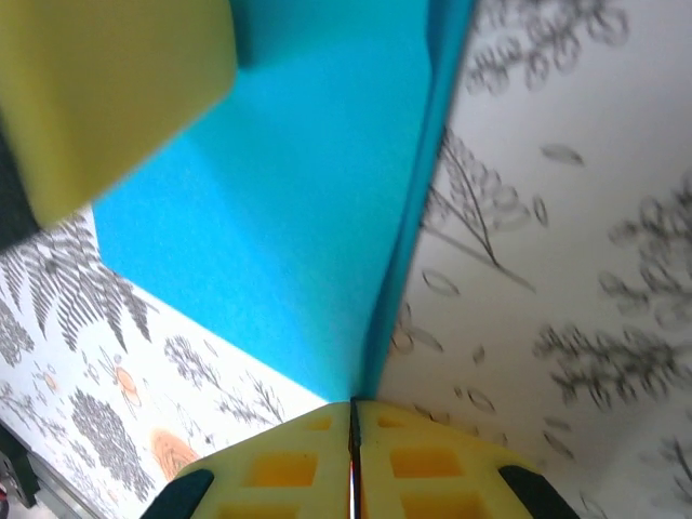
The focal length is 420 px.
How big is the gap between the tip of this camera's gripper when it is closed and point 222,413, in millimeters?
54

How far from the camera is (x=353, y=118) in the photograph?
66 mm

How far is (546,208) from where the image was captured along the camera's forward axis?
0.058 m

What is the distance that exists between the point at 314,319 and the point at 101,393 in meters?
0.136

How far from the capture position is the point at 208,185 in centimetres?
9.0

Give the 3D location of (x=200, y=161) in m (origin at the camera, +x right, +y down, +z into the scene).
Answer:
(-0.031, -0.020, 0.088)

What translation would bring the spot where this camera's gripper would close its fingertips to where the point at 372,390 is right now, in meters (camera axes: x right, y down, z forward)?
(0.004, -0.008, -0.004)

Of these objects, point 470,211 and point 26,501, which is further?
point 26,501

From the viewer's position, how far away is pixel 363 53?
0.061 meters

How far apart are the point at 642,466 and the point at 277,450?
2.29 inches

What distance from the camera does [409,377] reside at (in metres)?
0.083

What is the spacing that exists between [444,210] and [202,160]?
52 mm

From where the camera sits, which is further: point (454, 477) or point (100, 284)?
point (100, 284)

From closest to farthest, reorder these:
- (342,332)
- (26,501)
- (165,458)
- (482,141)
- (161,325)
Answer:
(482,141) < (342,332) < (161,325) < (165,458) < (26,501)

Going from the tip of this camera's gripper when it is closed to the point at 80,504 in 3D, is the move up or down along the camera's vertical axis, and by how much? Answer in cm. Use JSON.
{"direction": "down", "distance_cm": 12.4}

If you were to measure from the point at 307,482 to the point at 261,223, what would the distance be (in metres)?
0.048

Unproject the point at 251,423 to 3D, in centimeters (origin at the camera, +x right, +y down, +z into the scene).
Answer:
(-2.8, 4.7, 12.1)

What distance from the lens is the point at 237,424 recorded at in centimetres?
12.5

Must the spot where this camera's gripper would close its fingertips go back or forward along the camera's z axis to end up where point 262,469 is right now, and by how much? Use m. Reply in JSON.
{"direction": "back", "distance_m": 0.025}

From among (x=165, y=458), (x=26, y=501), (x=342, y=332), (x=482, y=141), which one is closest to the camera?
(x=482, y=141)

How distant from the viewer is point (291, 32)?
6.5cm

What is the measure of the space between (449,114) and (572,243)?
25mm

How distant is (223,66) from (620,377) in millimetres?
76

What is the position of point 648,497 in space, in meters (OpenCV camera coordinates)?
(0.048, 0.038, 0.067)

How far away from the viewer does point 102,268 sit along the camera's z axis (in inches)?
5.19

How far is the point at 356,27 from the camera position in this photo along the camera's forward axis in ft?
0.195
